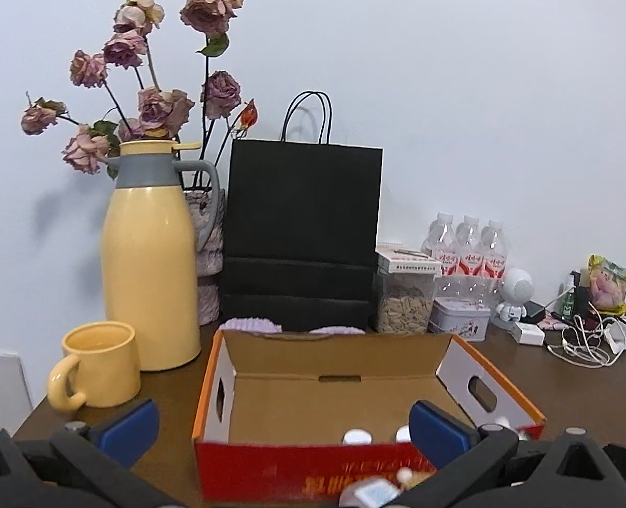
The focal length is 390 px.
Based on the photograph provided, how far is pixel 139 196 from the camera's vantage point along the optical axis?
0.454 m

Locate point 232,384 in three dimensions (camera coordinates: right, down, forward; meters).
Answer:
(-0.099, 0.162, 0.453)

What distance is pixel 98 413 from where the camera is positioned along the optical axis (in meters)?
0.366

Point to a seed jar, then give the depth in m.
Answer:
[404, 296], 0.665 m

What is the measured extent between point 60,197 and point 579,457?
0.876 metres

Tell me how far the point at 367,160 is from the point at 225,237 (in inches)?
10.55

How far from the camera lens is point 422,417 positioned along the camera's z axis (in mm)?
126

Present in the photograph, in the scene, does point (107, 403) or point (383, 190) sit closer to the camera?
point (107, 403)

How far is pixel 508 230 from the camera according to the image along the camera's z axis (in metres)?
0.786

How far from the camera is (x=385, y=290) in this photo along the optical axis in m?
0.661

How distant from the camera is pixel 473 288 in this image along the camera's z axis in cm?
75.1

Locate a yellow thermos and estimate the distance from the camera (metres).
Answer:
(150, 260), 0.456 metres

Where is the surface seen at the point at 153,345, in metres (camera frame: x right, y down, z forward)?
(-0.212, 0.118, 0.471)

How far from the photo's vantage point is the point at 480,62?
70.9 centimetres

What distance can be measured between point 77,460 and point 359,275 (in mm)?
603

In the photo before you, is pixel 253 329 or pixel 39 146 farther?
pixel 39 146

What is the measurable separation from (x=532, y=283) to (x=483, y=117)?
36.9cm

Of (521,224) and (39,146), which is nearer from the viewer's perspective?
(39,146)

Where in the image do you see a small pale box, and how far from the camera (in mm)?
(370, 495), 220 mm

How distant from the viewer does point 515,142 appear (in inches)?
29.52
